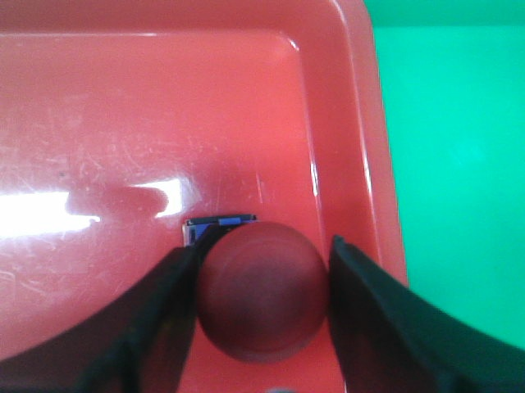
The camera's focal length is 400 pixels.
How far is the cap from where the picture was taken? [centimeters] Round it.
11
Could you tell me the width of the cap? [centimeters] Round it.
4
